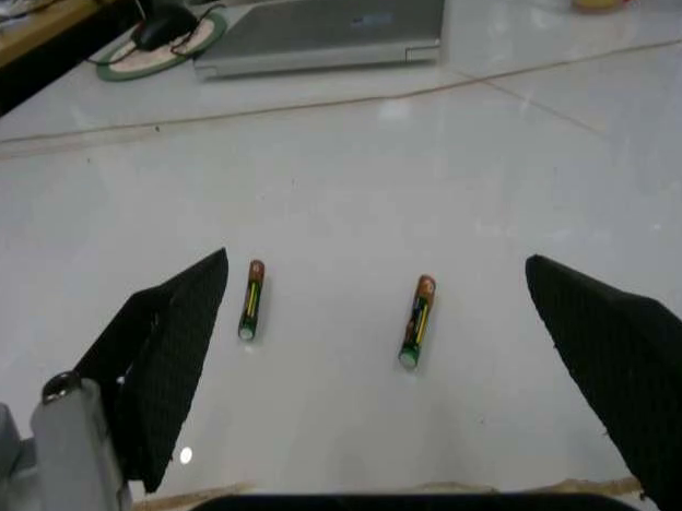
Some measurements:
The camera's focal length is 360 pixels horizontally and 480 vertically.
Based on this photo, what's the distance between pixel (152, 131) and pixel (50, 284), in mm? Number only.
180
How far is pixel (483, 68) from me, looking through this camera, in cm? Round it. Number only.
36
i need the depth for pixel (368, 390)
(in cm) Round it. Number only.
18
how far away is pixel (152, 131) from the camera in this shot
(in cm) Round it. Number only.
40
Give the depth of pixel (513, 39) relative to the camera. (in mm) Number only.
383
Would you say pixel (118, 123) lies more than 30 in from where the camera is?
nope
